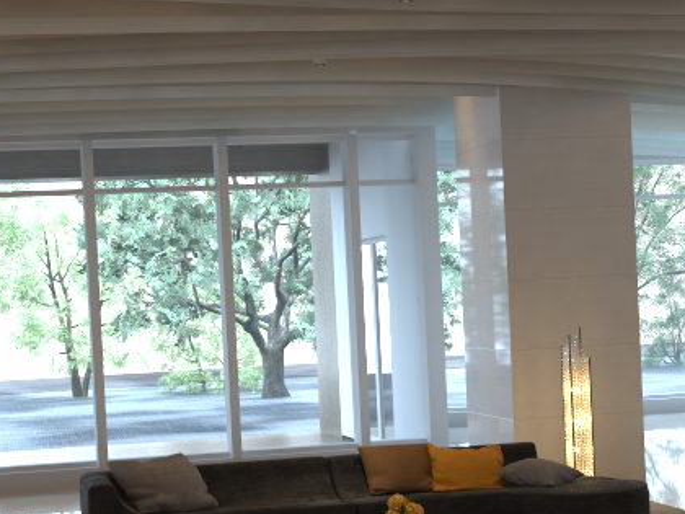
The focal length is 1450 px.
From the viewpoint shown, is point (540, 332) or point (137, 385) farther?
point (137, 385)

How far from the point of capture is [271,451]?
49.3 feet

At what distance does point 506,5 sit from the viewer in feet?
29.7

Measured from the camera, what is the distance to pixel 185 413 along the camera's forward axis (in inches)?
586

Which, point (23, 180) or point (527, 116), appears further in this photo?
point (23, 180)

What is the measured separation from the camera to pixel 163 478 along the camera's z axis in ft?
33.8

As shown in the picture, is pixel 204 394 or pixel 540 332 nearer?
pixel 540 332

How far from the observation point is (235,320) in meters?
15.1

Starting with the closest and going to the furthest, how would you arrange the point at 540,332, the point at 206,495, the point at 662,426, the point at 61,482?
the point at 206,495 → the point at 540,332 → the point at 61,482 → the point at 662,426

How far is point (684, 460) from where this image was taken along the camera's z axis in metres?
14.6

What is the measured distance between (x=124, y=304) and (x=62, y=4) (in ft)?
20.5

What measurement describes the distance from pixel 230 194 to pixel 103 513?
5.92 metres

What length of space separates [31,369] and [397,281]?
3.96m

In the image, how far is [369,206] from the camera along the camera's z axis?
50.8ft

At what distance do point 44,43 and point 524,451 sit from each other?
475cm

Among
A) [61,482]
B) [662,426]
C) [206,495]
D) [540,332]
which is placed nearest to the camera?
[206,495]

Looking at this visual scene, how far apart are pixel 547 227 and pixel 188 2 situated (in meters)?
5.06

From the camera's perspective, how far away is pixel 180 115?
549 inches

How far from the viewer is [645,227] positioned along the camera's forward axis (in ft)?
67.2

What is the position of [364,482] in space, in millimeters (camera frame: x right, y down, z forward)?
(164, 1698, 10844)

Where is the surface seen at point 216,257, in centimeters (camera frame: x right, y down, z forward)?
(-132, 0, 1504)

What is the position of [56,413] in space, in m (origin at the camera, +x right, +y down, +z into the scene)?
(-2.92, 1.60, 14.56)

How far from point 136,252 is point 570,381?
5.05 metres
